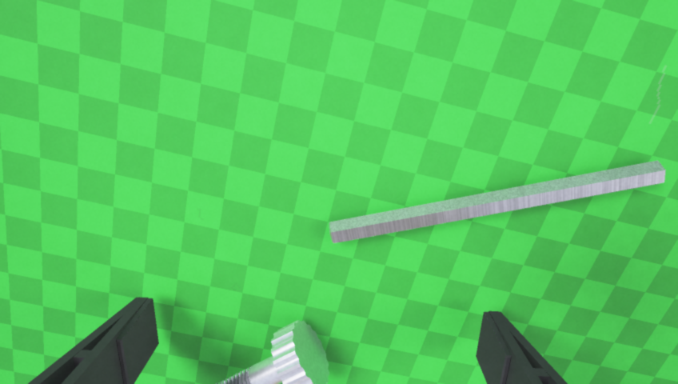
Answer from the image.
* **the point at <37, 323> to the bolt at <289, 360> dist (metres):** 0.079
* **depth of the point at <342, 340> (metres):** 0.129
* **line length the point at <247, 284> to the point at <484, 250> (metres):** 0.068
